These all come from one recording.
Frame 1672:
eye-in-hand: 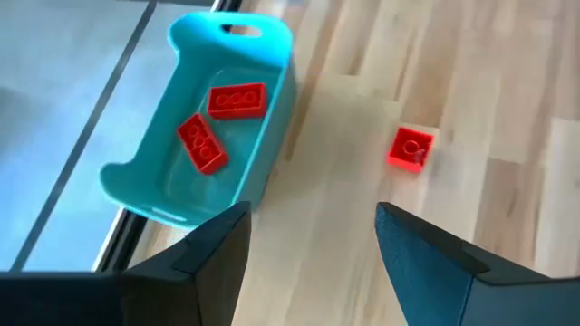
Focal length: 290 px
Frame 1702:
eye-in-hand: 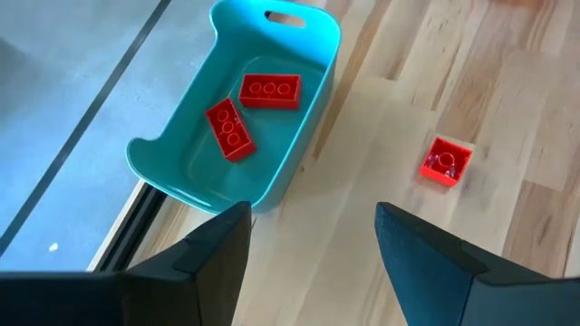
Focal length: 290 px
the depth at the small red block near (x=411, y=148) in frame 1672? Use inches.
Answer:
10.3 inches.
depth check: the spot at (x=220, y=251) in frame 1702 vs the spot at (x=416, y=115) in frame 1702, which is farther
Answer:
The spot at (x=416, y=115) in frame 1702.
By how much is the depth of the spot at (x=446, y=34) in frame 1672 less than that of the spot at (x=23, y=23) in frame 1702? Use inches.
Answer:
62.5 inches.
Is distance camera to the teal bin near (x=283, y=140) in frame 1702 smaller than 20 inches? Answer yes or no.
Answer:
Yes.
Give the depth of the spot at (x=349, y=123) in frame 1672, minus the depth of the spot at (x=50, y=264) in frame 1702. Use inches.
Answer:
-38.1 inches.
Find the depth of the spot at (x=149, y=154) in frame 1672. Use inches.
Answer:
12.2 inches.
